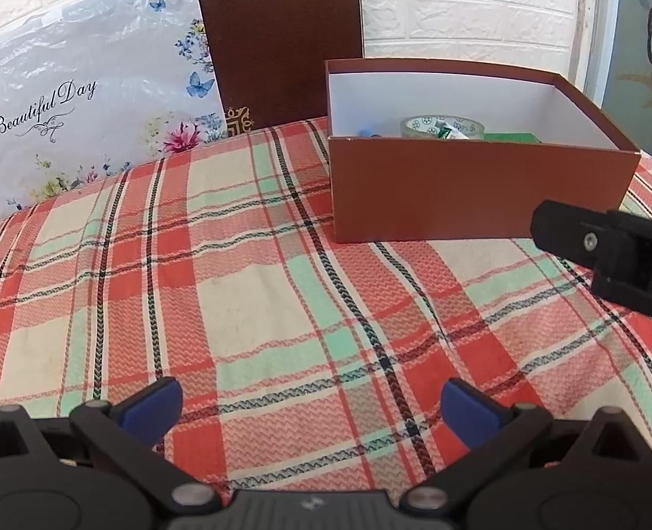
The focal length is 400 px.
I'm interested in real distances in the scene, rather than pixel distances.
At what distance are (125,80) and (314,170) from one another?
27.5cm

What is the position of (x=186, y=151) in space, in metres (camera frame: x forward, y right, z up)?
(0.490, -0.183, 0.152)

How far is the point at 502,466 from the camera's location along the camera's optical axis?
6.6 centimetres

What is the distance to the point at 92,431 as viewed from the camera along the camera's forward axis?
7.2 cm

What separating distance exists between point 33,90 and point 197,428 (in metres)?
0.470

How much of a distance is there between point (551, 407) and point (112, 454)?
0.241 metres

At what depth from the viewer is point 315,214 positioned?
37.6 cm

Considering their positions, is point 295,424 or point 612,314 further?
point 612,314

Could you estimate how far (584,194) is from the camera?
0.972ft

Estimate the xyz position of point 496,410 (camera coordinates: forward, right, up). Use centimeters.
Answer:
(9.8, 4.8, -4.0)

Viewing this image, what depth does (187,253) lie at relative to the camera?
1.135ft

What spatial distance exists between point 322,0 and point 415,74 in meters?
0.176

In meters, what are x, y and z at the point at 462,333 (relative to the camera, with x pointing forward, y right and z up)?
(0.268, 0.097, -0.048)

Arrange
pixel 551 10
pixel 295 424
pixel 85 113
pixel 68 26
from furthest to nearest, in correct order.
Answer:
pixel 551 10 > pixel 85 113 > pixel 68 26 > pixel 295 424

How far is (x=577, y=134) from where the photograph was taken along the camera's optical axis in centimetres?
36.2

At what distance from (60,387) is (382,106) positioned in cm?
42.3

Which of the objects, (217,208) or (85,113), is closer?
(217,208)

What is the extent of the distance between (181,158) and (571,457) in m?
0.506

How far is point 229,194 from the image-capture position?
1.334ft

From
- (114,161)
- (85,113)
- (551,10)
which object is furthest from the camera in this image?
(551,10)

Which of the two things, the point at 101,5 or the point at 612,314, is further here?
the point at 101,5

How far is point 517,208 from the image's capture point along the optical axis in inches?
12.23

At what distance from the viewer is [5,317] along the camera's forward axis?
29.8 cm
